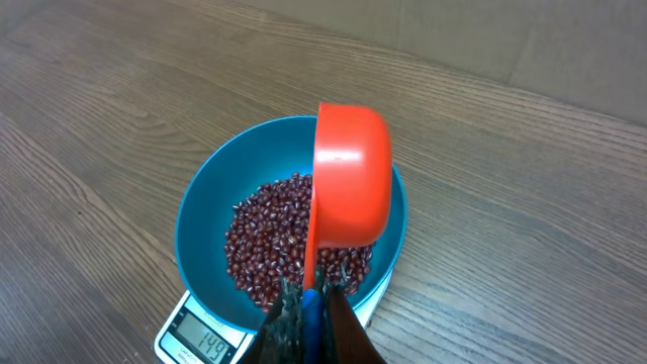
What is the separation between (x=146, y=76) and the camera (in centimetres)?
51.0

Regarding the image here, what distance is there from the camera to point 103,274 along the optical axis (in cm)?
34.7

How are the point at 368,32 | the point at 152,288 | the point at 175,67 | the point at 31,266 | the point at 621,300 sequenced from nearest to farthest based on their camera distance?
the point at 621,300
the point at 152,288
the point at 31,266
the point at 368,32
the point at 175,67

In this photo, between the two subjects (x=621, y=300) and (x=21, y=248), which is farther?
(x=21, y=248)

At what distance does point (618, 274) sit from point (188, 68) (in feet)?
1.856

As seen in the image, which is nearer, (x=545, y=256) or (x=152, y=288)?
(x=545, y=256)

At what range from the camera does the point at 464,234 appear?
0.307 m

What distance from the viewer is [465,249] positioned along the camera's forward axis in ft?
0.984

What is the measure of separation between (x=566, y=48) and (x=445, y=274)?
0.837 ft

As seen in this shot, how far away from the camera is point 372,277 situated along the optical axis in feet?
0.800

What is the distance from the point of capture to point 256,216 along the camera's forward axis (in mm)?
289

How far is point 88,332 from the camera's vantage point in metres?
0.317

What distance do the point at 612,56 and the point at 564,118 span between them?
0.226 feet

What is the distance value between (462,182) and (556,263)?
10.6 centimetres

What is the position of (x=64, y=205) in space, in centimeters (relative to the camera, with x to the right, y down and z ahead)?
(-31.9, 3.1, 40.4)

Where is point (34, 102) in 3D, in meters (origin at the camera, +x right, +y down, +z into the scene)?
(-0.461, -0.126, 0.524)

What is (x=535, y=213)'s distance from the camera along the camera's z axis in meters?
0.306

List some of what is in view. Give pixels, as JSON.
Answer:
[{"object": "orange scoop", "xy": [352, 173]}]
